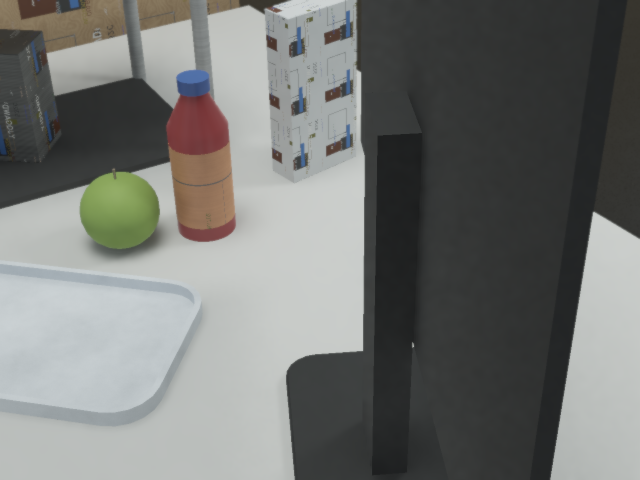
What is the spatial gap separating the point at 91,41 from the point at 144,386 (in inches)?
31.64

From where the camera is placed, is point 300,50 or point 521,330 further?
point 300,50

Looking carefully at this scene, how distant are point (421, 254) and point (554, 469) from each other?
9.02 inches

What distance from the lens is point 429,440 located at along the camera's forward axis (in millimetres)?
725

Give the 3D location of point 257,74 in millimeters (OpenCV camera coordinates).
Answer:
(-82, -217, 1294)

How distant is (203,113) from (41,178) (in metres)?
0.254

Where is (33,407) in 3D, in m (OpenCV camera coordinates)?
(-0.221, 0.129, 0.762)

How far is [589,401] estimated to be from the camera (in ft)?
2.528

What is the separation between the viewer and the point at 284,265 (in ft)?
3.055

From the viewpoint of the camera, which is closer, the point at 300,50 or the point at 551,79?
the point at 551,79

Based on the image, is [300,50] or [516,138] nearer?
[516,138]

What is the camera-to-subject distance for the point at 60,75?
130.3cm

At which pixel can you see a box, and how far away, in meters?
[311, 85], 1.012 meters

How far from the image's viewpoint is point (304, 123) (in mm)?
1029

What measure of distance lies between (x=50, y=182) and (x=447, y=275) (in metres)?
0.654

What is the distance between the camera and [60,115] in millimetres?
1186

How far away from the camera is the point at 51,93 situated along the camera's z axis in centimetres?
110.7

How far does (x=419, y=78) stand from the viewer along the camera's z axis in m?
0.555
